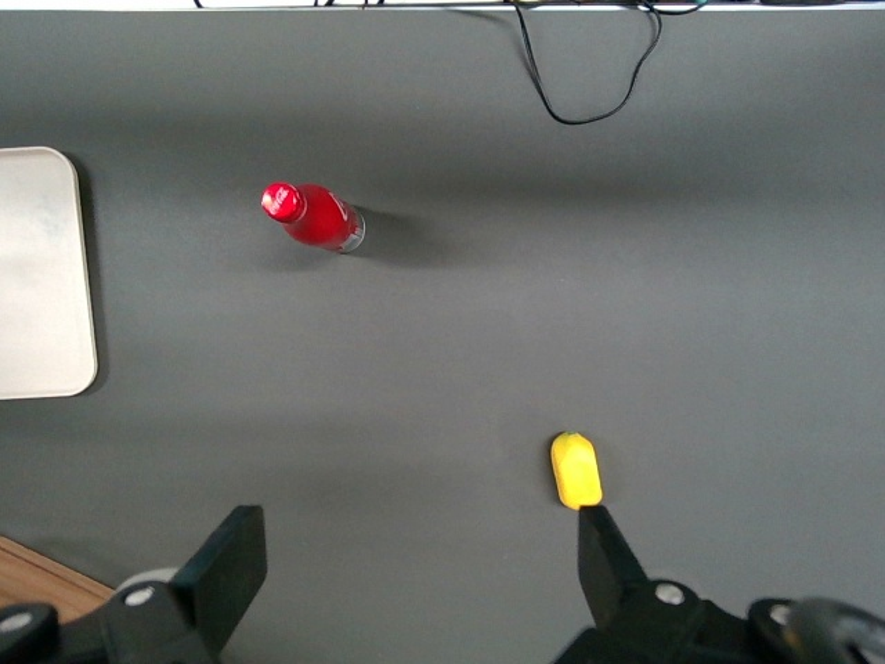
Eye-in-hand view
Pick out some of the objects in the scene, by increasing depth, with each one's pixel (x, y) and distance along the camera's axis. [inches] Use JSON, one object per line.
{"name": "red bottle", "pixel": [314, 216], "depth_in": 17.3}
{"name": "yellow object", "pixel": [574, 464], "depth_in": 22.8}

